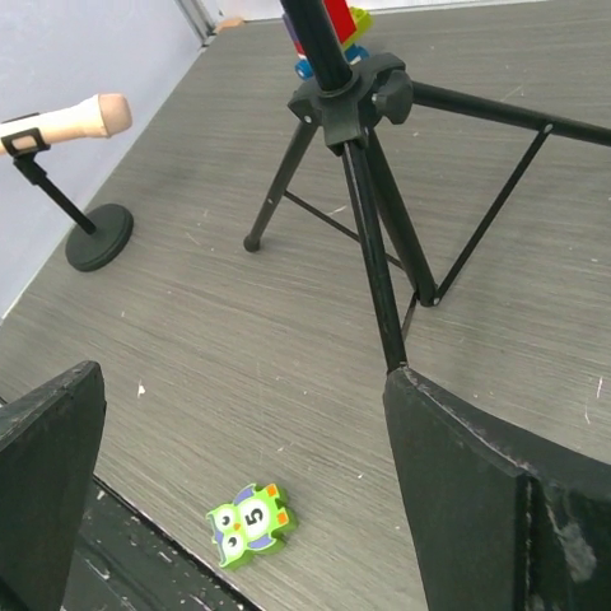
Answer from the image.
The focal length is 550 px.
Operator: Need the left-right offset of the black music stand seen at x=360, y=94 wrt the fingertips.
Robot: 6.1 cm right
Operator: how far ahead along the gripper direction is the black music stand seen at x=360, y=94
Robot: 19.9 cm
